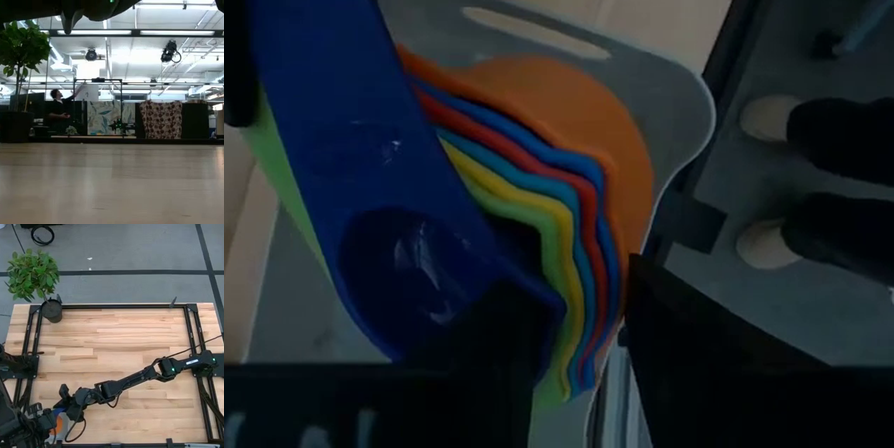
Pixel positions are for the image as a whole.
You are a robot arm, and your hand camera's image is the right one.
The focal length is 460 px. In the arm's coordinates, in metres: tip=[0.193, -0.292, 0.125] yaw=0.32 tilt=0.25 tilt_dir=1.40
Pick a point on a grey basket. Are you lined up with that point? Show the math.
Grey basket: pixel (672, 95)
Spot straight below the gripper: (583, 278)
Offset right in the picture ≈ 0.052 m
Offset up in the picture ≈ 0.050 m
Picture right, in the arm's axes = (cos(yaw), sin(yaw)) = (cos(0.32), sin(0.32)) = (0.949, 0.315)
Picture up, in the arm's axes = (-sin(yaw), cos(yaw)) = (-0.315, 0.949)
Move = offset right * picture right + offset up * picture up = 0.052 * (0.949, 0.315) + 0.050 * (-0.315, 0.949) = (0.034, 0.064) m
Target = tip + move = (0.193, -0.292) + (0.034, 0.064) = (0.227, -0.228) m
Distance to move = sqrt(0.034^2 + 0.064^2) = 0.072 m
Lined up (within 0.02 m)? 0.072 >= 0.02, so no
